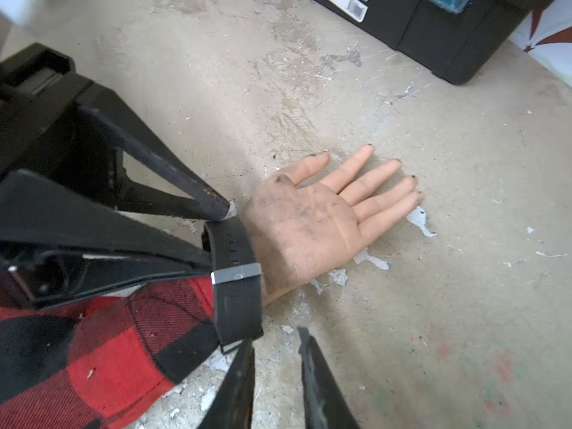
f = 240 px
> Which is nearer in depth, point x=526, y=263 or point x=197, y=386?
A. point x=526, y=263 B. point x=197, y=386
B
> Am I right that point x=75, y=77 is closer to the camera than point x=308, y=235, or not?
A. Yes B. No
A
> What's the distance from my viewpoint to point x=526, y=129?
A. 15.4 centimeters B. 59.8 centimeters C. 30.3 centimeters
C
